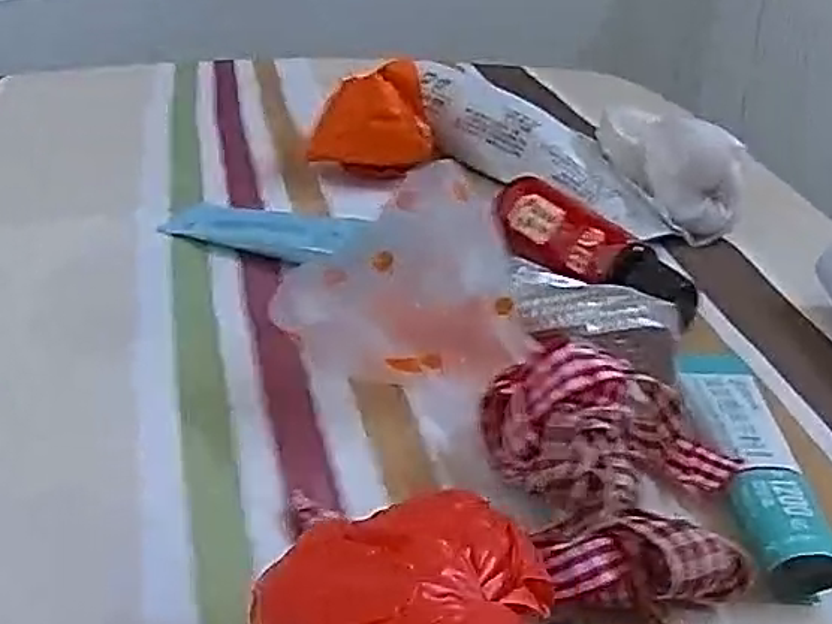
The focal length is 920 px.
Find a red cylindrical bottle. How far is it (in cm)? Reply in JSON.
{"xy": [572, 234], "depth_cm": 25.6}
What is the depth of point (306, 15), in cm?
65.9
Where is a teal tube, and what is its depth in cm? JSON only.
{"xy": [759, 481], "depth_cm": 18.5}
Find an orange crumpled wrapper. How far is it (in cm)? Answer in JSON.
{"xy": [370, 118], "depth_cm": 30.3}
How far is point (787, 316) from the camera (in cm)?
26.6
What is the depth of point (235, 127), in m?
0.36
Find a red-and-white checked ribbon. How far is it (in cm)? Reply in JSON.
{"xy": [609, 481], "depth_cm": 16.8}
